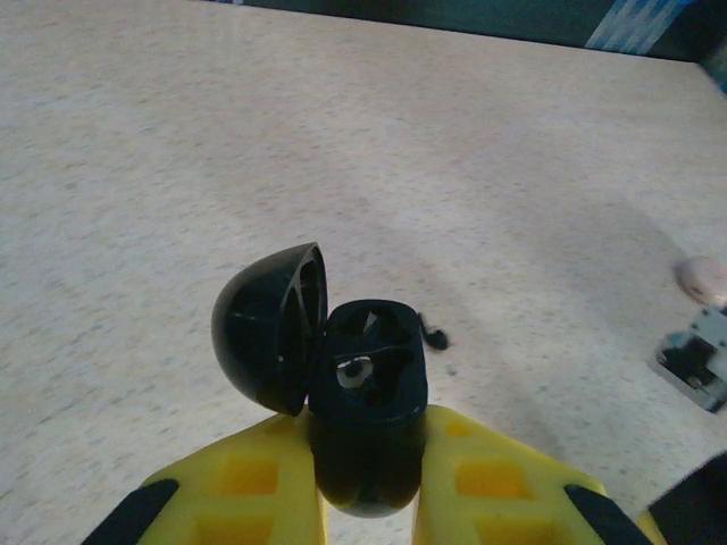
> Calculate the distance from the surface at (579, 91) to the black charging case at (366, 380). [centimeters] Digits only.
61.7
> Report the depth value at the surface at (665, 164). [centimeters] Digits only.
53.4
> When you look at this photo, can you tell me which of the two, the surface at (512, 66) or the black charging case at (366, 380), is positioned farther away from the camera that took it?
surface at (512, 66)
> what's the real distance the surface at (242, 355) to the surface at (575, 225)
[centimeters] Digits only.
42.6
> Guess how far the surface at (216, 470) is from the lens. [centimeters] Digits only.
6.5
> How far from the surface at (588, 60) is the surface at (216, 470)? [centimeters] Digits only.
73.4
